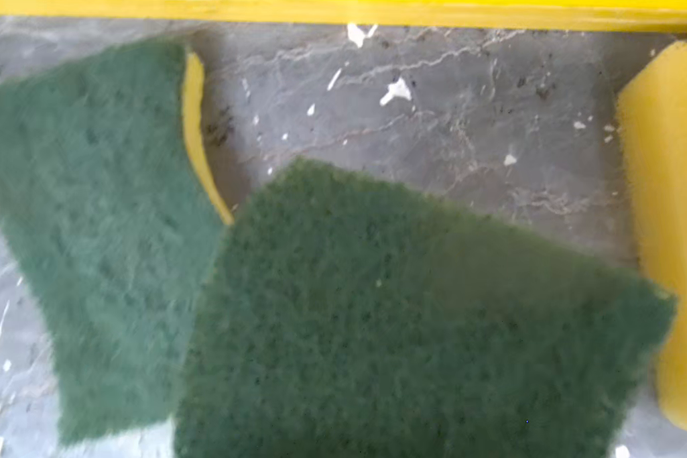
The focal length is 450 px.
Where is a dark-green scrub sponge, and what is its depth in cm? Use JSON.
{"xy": [99, 200], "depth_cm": 13.7}
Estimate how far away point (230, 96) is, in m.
0.16
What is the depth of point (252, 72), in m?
0.16
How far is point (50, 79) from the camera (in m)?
0.14
